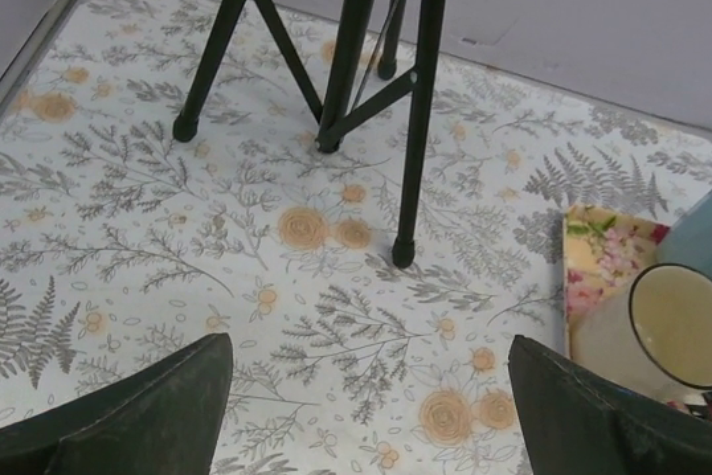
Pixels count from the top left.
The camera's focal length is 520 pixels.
**Question:** If the floral tray @ x=608, y=245 is moved to line up with the still gripper, must that move be to the right?
**Answer:** nope

**Question:** Would the gripper's fingertips be short of the floral tray @ x=608, y=245 after a 17 cm push forward?
**Answer:** yep

